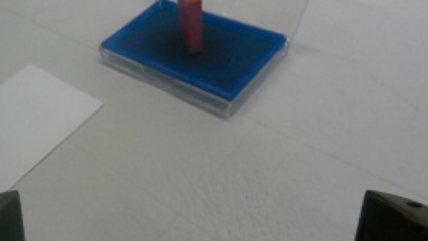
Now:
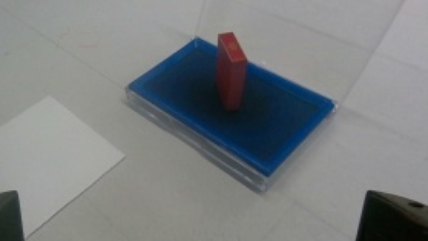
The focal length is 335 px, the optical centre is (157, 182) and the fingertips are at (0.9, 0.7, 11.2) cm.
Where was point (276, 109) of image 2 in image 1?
[235, 48]
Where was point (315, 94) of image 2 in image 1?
[267, 32]
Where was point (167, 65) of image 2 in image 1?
[136, 24]
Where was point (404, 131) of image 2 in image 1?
[349, 55]
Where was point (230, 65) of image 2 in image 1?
[187, 7]
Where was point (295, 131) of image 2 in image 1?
[252, 63]
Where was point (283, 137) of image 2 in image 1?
[242, 69]
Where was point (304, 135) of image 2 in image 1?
[260, 65]
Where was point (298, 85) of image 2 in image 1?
[252, 26]
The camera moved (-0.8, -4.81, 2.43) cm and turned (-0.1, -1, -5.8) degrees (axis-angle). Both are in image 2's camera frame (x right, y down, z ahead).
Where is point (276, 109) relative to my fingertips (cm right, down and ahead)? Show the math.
Same point in image 1: (235, 48)
Lens distortion: small
Without the rotation = (235, 48) rotated by (0.1, 1, 5.8) degrees = (255, 56)
Parallax in y = 56 - 109 = -53 px
Pixels from centre = 56 - 182 = -126 px
Depth = (focal length * move down - pixels from centre * move ahead) / parallax = (335 * (-4.81) - (-126) * 2.43) / (-53) = (-1611.35 - (-306.18)) / (-53) = -1305.17 / (-53) = 24.6 cm
Right of the camera = (x - centre x) * depth / focal length = (276 - 157) * 24.6 / 335 = 8.7 cm
Down from the camera = (y - centre y) * depth / focal length = (109 - 182) * 24.6 / 335 = -5.4 cm
Offset = (right, down, depth) - fingertips = (8.7, -5.4, 24.6) - (0.9, 0.7, 11.2) = (7.8, -6.1, 13.4) cm
Between the fingers? no
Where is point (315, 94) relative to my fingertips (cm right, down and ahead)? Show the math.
Same point in image 1: (267, 32)
Lens distortion: small
Without the rotation = (267, 32) rotated by (0.1, 1, 5.8) degrees = (288, 43)
Parallax in y = 43 - 94 = -51 px
Pixels from centre = 43 - 182 = -139 px
Depth = (focal length * move down - pixels from centre * move ahead) / parallax = (335 * (-4.81) - (-139) * 2.43) / (-51) = (-1611.35 - (-337.77)) / (-51) = -1273.58 / (-51) = 25.0 cm
Right of the camera = (x - centre x) * depth / focal length = (315 - 157) * 25.0 / 335 = 11.8 cm
Down from the camera = (y - centre y) * depth / focal length = (94 - 182) * 25.0 / 335 = -6.6 cm
Offset = (right, down, depth) - fingertips = (11.8, -6.6, 25.0) - (0.9, 0.7, 11.2) = (10.9, -7.3, 13.8) cm
Between the fingers? no
